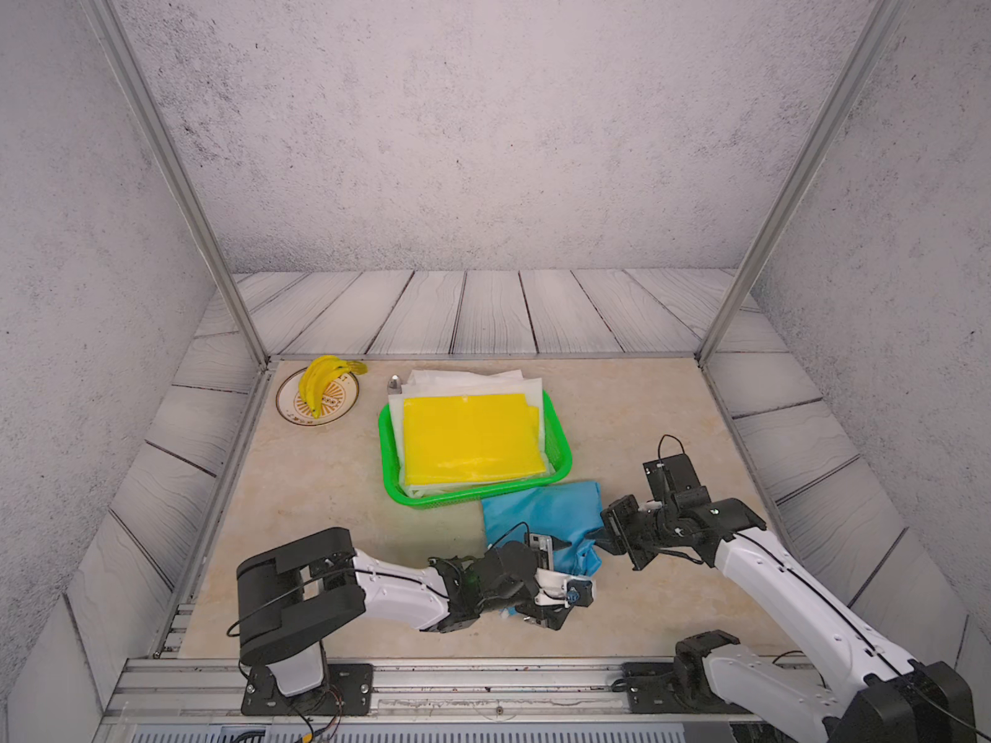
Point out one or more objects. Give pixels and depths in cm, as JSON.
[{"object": "white folded raincoat", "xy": [418, 384], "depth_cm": 101.2}, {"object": "yellow folded raincoat", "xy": [461, 434], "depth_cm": 96.2}, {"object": "aluminium front rail", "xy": [588, 699], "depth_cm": 74.2}, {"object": "green plastic basket", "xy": [559, 448], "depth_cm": 93.7}, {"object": "yellow banana bunch", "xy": [320, 370], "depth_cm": 112.4}, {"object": "round patterned plate", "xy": [340, 397], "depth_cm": 114.6}]
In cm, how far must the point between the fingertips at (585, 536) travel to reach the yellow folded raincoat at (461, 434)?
31.0
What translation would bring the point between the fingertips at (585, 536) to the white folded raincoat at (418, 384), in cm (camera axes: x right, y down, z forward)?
-30.5, -26.5, 20.7
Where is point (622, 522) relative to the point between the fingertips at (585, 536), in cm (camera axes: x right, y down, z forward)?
3.3, -4.8, -8.6
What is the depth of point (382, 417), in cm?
99.4
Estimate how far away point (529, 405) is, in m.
1.010
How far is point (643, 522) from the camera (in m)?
0.692
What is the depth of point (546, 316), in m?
1.177
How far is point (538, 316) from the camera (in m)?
1.178
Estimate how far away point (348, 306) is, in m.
1.155
